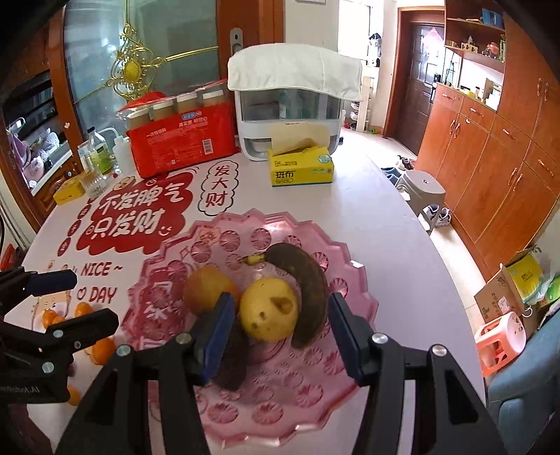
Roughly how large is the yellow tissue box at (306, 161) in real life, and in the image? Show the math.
True size: about 12.9 cm
Edges: (269, 164), (332, 160)
Size in the image = sqrt((332 - 269)^2 + (164 - 160)^2) = 63 px
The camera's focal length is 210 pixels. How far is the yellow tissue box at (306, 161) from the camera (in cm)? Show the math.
Distance = focal length * true size / size in the image = 210 * 12.9 / 63 = 43.0 cm
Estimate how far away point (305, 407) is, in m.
0.148
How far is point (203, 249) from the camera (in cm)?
27.8
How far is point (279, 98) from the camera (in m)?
0.406
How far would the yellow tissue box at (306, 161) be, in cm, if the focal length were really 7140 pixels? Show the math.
Distance = focal length * true size / size in the image = 7140 * 12.9 / 63 = 1462.0 cm
